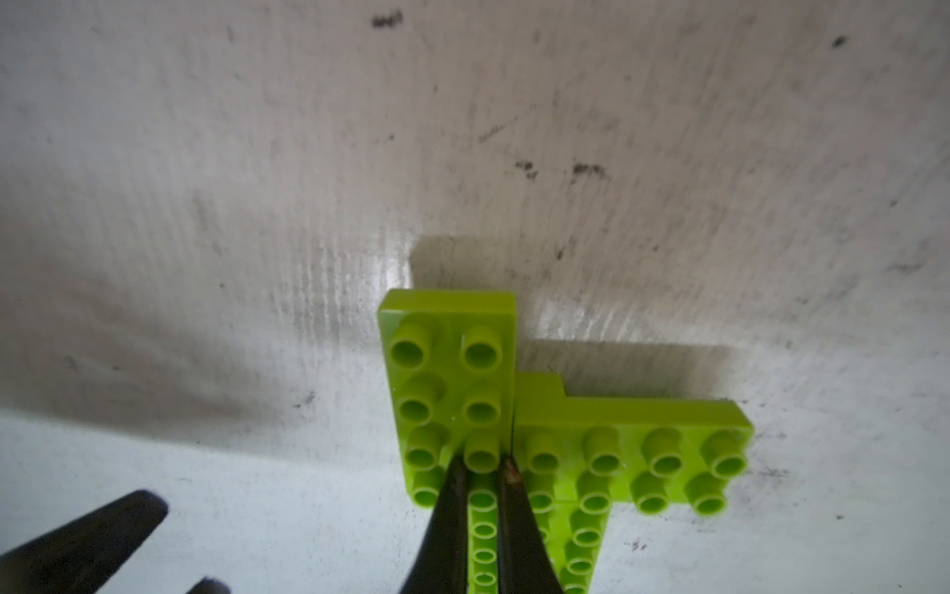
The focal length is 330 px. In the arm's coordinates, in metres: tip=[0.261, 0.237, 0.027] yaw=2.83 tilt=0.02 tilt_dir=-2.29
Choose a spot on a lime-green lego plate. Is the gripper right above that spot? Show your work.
Lime-green lego plate: pixel (648, 452)
Spot straight below the gripper: (485, 480)
Offset right in the picture ≈ 0.045 m
Offset up in the picture ≈ 0.011 m
Picture right, in the arm's axes = (cos(yaw), sin(yaw)) = (cos(2.83), sin(2.83)) = (-0.952, 0.307)
Picture up, in the arm's axes = (-sin(yaw), cos(yaw)) = (-0.307, -0.952)
Move = offset right · picture right + offset up · picture up = 0.045 · (-0.952, 0.307) + 0.011 · (-0.307, -0.952) = (-0.046, 0.003) m
New position = tip + move = (0.261, 0.237) + (-0.046, 0.003) = (0.215, 0.240) m
Length of the move = √((-0.046)² + 0.003²) = 0.046 m
Lined up (within 0.02 m)? 0.046 ≥ 0.02, so no
